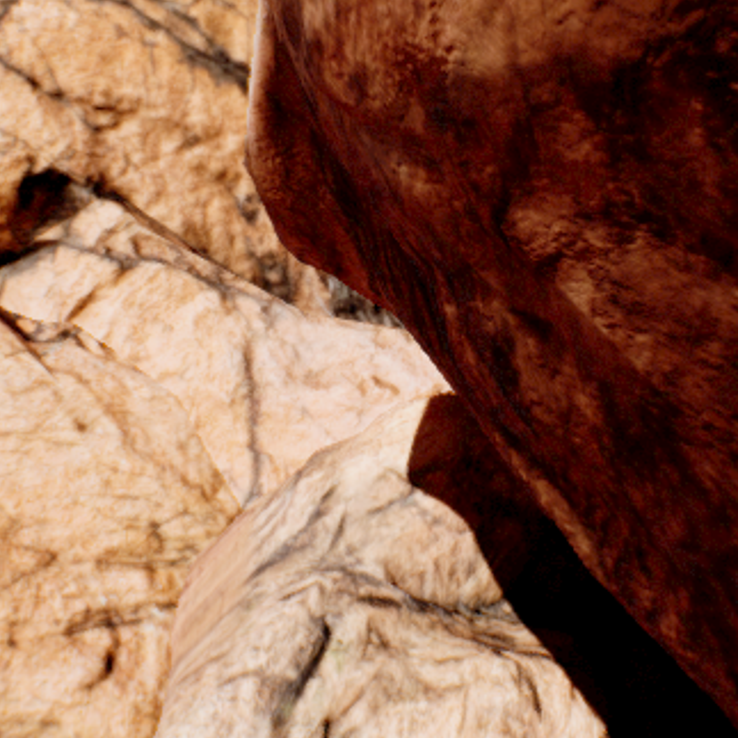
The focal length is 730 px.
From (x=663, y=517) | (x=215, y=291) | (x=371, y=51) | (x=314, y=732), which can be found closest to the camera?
(x=371, y=51)

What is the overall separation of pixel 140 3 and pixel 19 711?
1947 centimetres

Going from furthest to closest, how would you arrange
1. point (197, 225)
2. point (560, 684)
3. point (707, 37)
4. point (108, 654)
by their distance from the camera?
point (197, 225), point (108, 654), point (560, 684), point (707, 37)

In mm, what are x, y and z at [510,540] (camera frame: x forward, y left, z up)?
(13476, -2583, -2944)

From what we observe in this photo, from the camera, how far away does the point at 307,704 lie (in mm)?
10770

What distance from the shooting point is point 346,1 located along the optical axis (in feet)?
8.80

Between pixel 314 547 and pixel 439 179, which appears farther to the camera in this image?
pixel 314 547

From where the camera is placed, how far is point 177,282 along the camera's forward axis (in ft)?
63.8

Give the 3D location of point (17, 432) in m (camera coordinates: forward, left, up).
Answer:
(16.21, 7.28, -1.17)

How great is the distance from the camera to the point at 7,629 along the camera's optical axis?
13.7 metres

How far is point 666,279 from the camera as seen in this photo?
2.23 metres

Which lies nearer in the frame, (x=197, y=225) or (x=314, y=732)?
(x=314, y=732)

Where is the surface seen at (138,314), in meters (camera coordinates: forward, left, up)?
(19.43, 5.91, 1.58)

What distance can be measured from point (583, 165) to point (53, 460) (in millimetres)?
15850

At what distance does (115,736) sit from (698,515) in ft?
42.6

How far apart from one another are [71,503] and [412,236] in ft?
46.0

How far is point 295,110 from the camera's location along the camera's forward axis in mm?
4804

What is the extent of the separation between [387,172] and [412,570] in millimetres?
10259

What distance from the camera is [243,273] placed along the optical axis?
23318mm

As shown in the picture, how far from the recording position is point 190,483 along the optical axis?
56.6ft

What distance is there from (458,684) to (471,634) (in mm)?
1436

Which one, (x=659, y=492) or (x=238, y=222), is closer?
(x=659, y=492)

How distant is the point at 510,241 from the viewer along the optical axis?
2.77m
